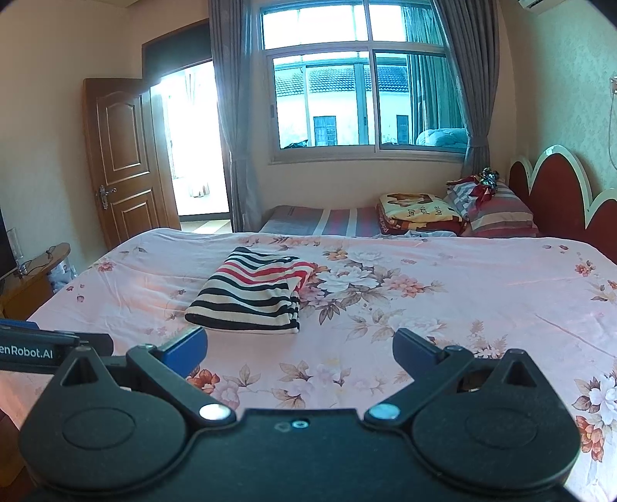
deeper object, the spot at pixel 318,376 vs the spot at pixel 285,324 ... The spot at pixel 285,324.
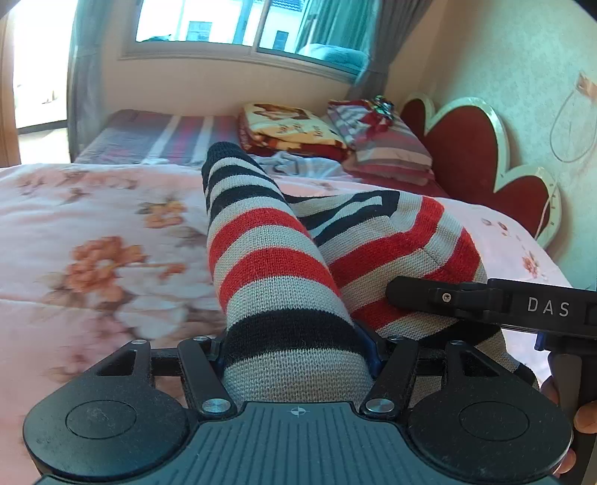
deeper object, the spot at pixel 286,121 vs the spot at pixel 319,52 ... The spot at pixel 319,52.
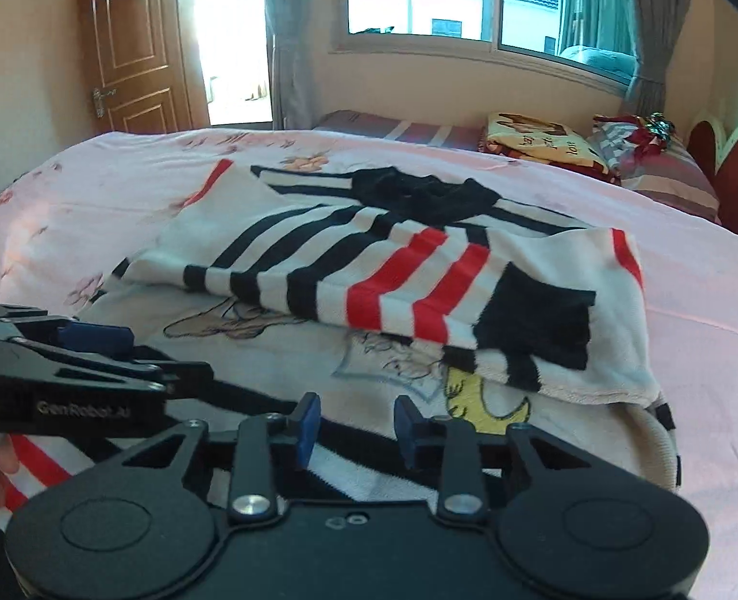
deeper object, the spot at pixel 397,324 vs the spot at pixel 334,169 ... The spot at pixel 334,169.
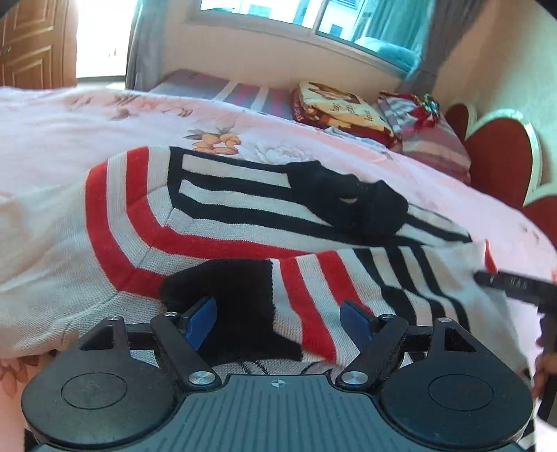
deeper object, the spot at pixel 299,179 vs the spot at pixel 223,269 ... The spot at pixel 299,179.
